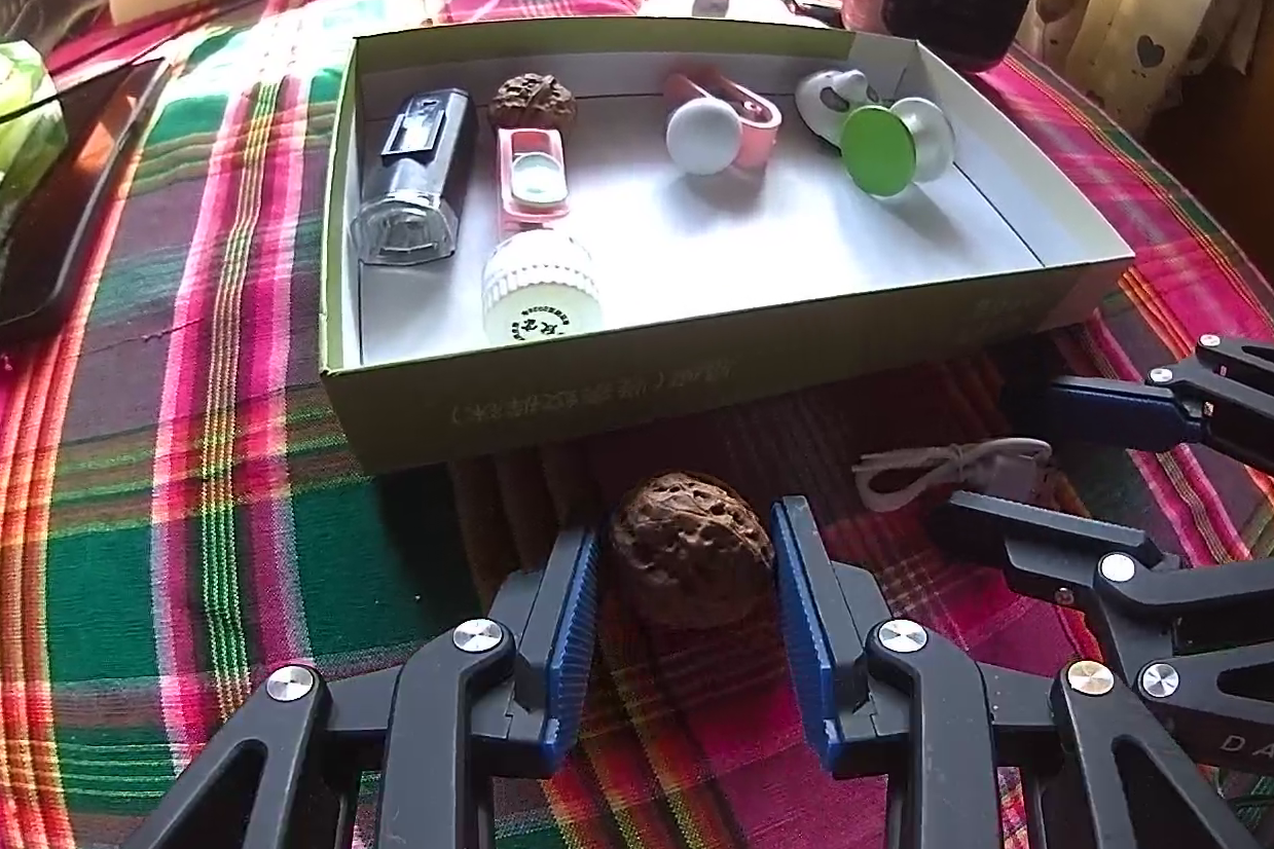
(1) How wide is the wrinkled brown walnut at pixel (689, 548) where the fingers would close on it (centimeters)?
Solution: 2.6
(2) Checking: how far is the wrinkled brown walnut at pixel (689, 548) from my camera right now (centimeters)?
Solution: 10.1
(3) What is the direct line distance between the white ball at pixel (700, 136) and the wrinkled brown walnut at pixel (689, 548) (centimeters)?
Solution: 13.8
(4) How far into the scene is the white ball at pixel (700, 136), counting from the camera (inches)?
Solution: 7.7
